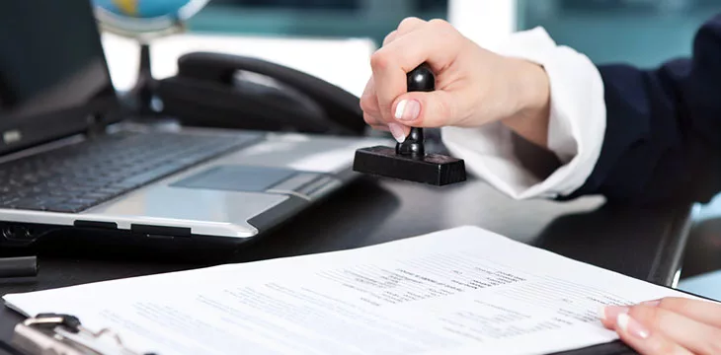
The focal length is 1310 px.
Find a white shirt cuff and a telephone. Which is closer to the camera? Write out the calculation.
White shirt cuff: pixel (562, 128), depth ≈ 92.5 cm
Telephone: pixel (255, 96), depth ≈ 116.4 cm
Depths: 92.5 < 116.4
Closer to the camera: white shirt cuff
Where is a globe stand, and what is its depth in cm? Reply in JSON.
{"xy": [144, 62], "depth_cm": 128.4}
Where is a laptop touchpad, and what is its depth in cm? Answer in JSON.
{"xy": [237, 178], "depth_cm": 89.2}
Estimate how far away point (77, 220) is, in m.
0.77
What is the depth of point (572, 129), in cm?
92.2
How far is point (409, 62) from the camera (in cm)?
78.3
